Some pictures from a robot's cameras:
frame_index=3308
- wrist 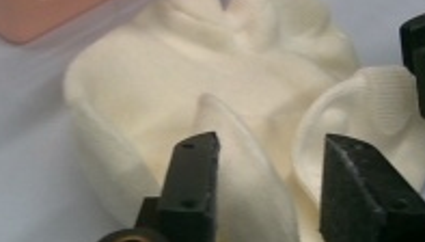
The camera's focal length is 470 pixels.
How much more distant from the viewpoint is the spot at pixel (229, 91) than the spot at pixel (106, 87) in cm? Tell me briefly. 2.2cm behind.
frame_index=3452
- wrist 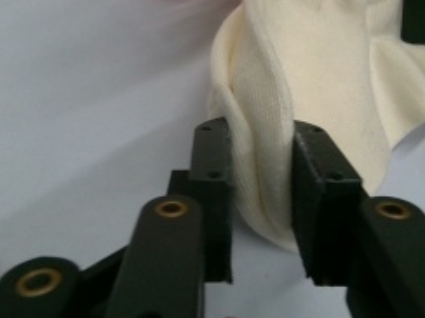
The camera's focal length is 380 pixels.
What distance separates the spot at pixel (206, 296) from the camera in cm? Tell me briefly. About 10.4cm from the camera.
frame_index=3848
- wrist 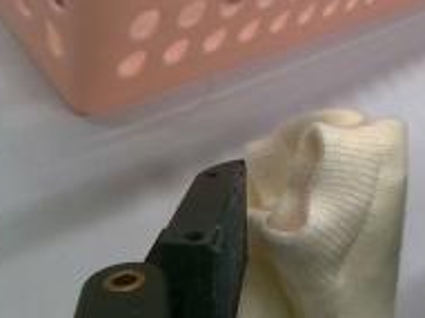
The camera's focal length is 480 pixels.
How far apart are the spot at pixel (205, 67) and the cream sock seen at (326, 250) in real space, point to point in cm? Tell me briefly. roughly 10.3cm
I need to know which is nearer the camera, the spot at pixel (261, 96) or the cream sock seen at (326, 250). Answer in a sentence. That would be the cream sock seen at (326, 250).
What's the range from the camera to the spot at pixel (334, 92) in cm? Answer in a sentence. It's 19.8cm away.
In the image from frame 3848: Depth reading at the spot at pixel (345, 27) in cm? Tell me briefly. Close to 22.0cm.
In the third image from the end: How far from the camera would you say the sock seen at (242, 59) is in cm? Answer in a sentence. It's roughly 18.1cm from the lens.
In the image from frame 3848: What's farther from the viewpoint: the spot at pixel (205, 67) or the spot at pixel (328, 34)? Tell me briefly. The spot at pixel (328, 34), by depth.
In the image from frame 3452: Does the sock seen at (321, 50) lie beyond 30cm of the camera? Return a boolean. False
